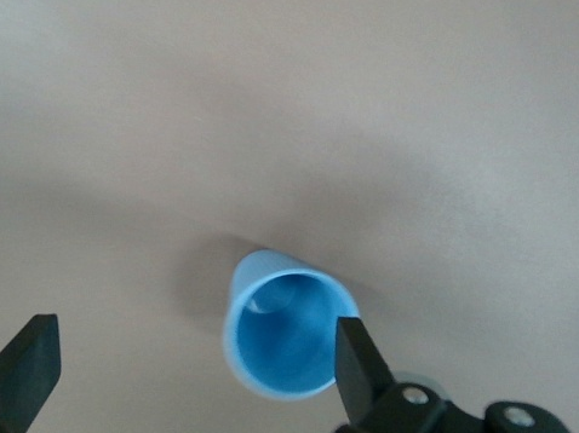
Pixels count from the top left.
How much lateral travel brings the tool tip in line with the blue cup (inches)? Just the number. Count left as positive. -2.3
Teleop check — nudging the hand 20 inches forward, would it still be short of the blue cup? No.
